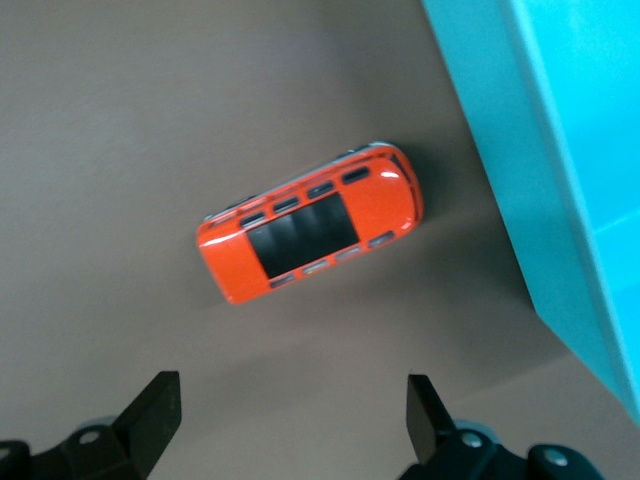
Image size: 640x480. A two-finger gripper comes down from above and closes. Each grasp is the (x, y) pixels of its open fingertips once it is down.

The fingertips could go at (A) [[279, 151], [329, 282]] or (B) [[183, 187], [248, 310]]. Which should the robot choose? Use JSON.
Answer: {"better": "A", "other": "off_balance"}

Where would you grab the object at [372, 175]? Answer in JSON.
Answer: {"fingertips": [[289, 158], [337, 269]]}

